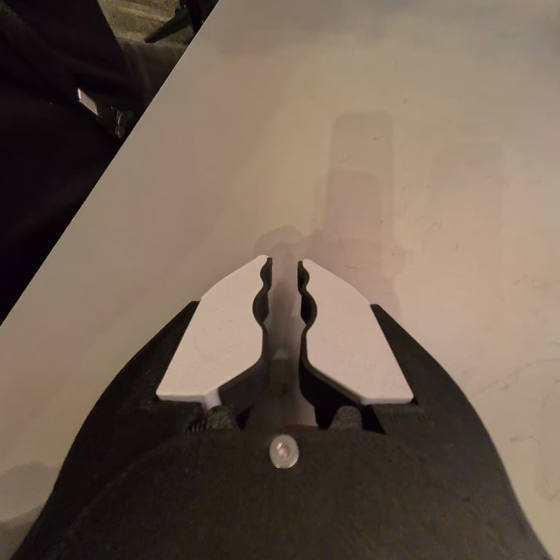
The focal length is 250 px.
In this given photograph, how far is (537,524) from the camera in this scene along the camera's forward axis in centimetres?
12.4

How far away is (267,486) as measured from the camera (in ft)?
0.152

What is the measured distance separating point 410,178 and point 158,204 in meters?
0.186

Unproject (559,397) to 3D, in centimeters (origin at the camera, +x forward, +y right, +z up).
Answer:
(14.2, 16.0, -6.7)

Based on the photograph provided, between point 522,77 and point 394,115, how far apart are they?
139mm

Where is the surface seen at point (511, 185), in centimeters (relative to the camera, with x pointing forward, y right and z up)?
(18.8, 17.8, 7.3)

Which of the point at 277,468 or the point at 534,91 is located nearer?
the point at 277,468

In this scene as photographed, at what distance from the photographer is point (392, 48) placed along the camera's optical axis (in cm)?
23.4

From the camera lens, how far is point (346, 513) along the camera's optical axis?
4.3 centimetres

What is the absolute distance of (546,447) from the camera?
0.440 ft

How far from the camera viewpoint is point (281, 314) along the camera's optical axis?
0.505 ft

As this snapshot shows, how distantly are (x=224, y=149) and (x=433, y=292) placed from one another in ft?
0.595

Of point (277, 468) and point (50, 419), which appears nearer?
point (277, 468)

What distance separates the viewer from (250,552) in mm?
40

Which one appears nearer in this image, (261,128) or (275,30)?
(261,128)

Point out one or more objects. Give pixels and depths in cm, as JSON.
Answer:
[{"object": "bare pale table", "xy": [340, 106], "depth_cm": 20.9}]

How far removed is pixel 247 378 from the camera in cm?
6.9

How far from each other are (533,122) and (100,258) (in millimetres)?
356
